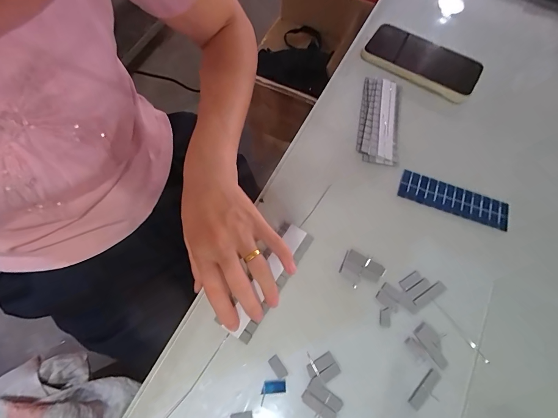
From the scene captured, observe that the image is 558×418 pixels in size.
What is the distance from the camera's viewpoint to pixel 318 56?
0.88m

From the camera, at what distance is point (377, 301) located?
301 mm

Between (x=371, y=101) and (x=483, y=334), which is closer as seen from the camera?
(x=483, y=334)

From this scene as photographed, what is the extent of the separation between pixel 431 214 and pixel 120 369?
2.344 feet

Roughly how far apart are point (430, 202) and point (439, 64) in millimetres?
277

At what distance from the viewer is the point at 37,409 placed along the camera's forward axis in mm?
582

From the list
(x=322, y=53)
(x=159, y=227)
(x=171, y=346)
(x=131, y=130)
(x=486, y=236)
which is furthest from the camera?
(x=322, y=53)

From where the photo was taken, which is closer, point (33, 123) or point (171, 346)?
point (33, 123)

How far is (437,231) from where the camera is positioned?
324 mm

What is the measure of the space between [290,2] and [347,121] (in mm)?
723

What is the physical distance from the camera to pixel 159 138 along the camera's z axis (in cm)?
42.3

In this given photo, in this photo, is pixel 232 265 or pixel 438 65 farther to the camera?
pixel 438 65

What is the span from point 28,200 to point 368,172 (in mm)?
346

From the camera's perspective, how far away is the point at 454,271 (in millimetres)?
312

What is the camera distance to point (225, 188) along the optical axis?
0.935ft

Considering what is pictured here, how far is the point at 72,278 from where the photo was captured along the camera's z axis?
396 mm

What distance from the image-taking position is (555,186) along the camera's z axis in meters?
0.32

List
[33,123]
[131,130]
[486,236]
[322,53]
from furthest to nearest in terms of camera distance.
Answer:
[322,53] → [131,130] → [486,236] → [33,123]

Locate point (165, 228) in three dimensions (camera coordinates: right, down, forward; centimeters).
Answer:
(-17.1, 2.9, 44.8)

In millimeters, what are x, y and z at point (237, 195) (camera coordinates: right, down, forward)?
(-40, -13, 287)

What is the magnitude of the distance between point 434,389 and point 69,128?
15.85 inches

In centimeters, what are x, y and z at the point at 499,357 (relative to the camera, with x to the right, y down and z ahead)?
(20.5, 13.8, 27.7)

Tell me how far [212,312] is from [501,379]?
274 mm
